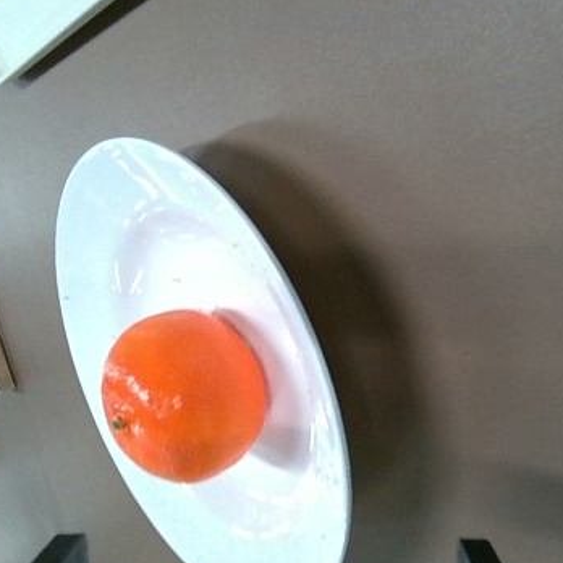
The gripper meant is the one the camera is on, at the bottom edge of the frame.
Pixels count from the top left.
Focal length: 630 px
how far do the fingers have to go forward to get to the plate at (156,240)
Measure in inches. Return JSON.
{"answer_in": 5.6}

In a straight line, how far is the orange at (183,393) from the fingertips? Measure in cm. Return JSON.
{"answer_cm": 10.2}

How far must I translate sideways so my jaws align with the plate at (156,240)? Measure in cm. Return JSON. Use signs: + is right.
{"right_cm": -6.5}

